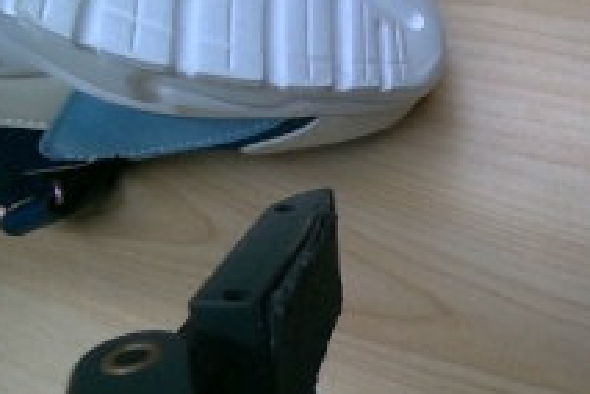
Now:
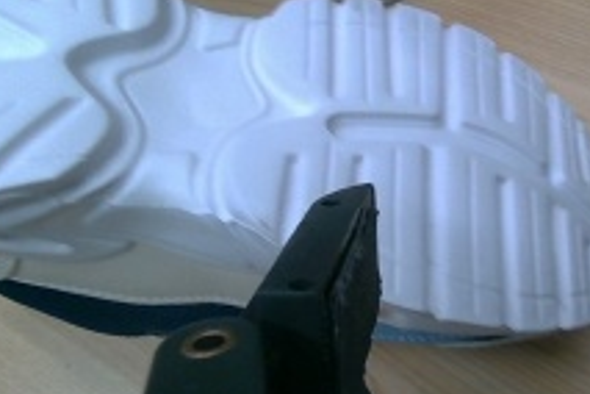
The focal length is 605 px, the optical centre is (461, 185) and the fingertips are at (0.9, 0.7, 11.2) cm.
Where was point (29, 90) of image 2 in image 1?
out of view
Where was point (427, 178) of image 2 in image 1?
out of view
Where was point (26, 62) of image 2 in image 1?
out of view
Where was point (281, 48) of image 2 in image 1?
out of view
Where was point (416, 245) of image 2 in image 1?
[165, 14]
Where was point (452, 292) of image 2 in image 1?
[204, 50]
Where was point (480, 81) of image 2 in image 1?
out of view
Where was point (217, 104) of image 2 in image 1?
out of view
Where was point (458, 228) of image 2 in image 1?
[217, 0]
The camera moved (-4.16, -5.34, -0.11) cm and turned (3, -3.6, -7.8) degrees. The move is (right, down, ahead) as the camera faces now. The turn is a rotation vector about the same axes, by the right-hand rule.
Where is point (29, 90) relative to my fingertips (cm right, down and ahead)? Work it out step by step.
In image 1: out of view, so can't triangulate
Estimated depth ≈ 13.3 cm
Right of the camera = (x − centre x) × depth / focal length = (29 − 461) × 13.3 / 605 = -9.5 cm
Down from the camera = (y − centre y) × depth / focal length = (90 − 185) × 13.3 / 605 = -2.1 cm
From the fingertips = (right, down, depth) − fingertips = (-9.5, -2.1, 13.3) − (0.9, 0.7, 11.2) = (-10.4, -2.8, 2.1) cm
Would the fingertips close on that exact spot? no
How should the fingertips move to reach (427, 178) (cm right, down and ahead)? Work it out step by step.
In image 1: out of view, so can't triangulate
Estimated depth ≈ 15.3 cm
Right of the camera = (x − centre x) × depth / focal length = (427 − 461) × 15.3 / 605 = -0.9 cm
Down from the camera = (y − centre y) × depth / focal length = (178 − 185) × 15.3 / 605 = -0.2 cm
From the fingertips = (right, down, depth) − fingertips = (-0.9, -0.2, 15.3) − (0.9, 0.7, 11.2) = (-1.8, -0.9, 4.1) cm
Would the fingertips close on that exact spot? no
